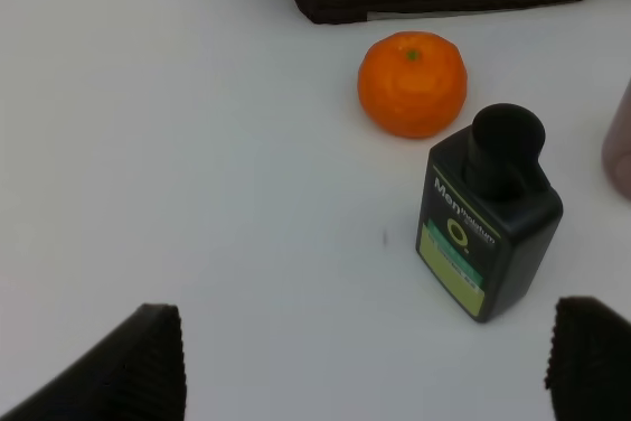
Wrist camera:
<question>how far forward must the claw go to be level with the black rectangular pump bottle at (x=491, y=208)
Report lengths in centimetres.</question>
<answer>17.8</answer>
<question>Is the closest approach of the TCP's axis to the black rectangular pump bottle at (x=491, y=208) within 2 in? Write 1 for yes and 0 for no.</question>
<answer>0</answer>
